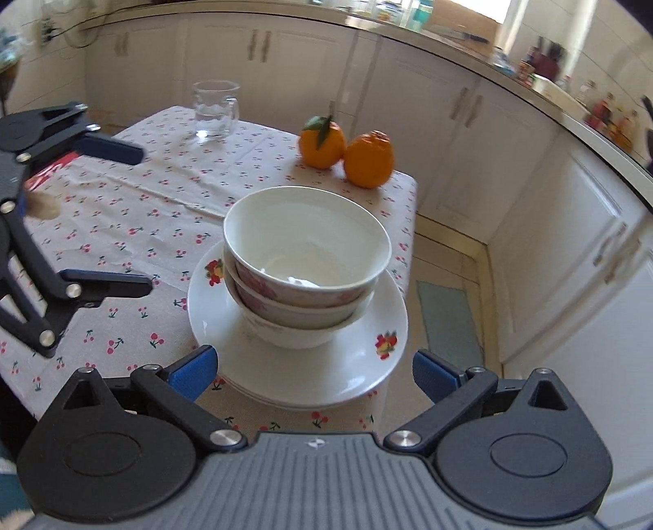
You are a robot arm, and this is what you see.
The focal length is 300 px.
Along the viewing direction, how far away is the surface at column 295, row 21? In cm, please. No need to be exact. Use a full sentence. From where the picture was taken, the surface at column 295, row 21 is about 84 cm away.
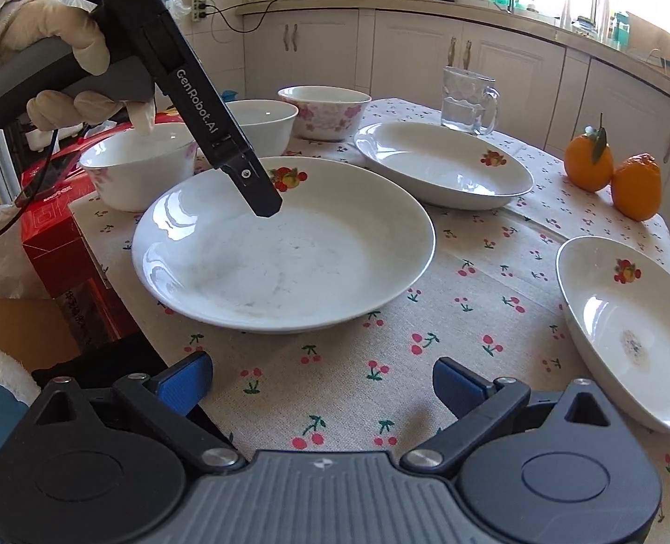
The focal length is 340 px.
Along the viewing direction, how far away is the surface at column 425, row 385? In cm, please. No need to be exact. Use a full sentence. From where the picture was taken, the surface at column 425, row 385 is about 16 cm away.
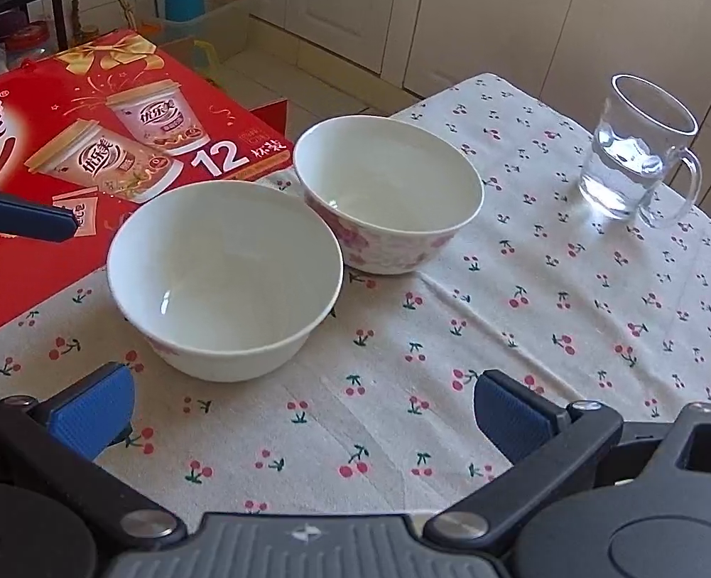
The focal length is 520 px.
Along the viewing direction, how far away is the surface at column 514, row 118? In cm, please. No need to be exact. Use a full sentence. From where the picture was taken, the surface at column 514, row 118 is about 47 cm away.
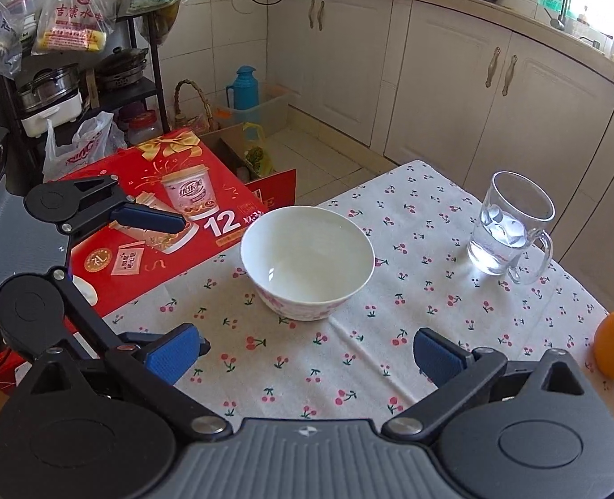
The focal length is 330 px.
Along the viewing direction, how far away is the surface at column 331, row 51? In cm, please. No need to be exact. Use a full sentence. From where the picture was taken, the surface at column 331, row 51 is about 128 cm away.
